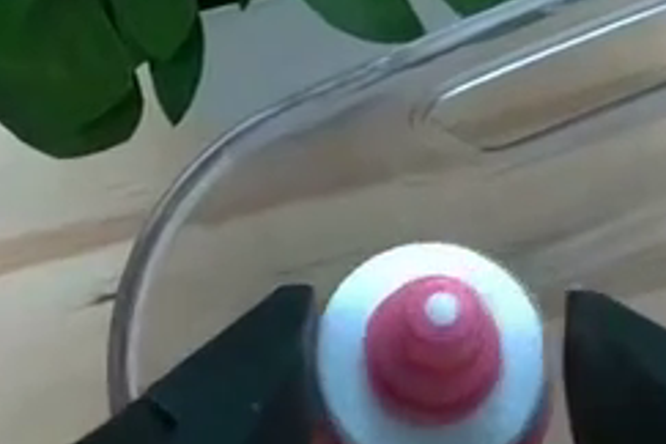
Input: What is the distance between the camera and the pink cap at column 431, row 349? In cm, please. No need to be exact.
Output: Roughly 10 centimeters.
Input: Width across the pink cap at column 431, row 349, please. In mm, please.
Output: Roughly 15 millimeters.
